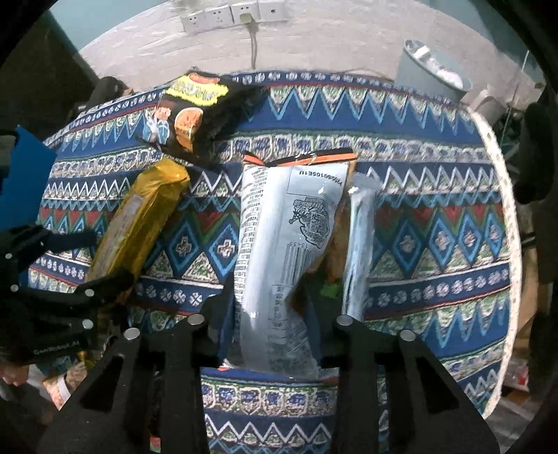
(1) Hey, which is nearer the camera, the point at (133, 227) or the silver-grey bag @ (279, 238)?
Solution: The silver-grey bag @ (279, 238).
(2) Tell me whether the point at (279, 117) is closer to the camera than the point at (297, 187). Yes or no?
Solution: No.
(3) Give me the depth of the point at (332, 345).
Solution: 2.6 in.
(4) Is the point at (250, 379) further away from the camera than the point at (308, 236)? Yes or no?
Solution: Yes.
